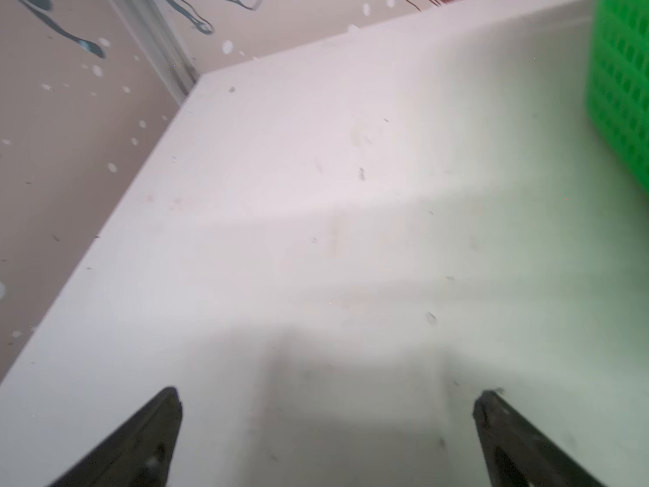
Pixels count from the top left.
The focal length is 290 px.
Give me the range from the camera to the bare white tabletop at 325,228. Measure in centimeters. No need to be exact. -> Estimated at 19 cm.
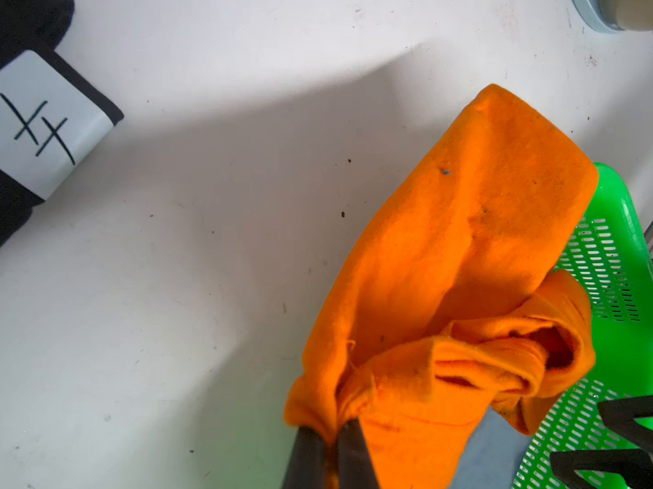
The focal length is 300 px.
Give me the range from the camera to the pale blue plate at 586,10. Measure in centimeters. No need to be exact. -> Estimated at 35 cm.
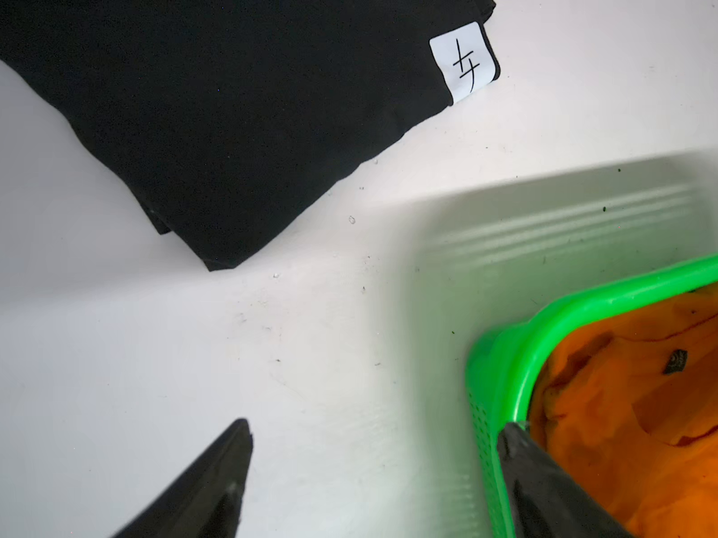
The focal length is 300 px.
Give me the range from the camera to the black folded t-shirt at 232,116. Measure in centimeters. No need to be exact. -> Estimated at 19 cm.
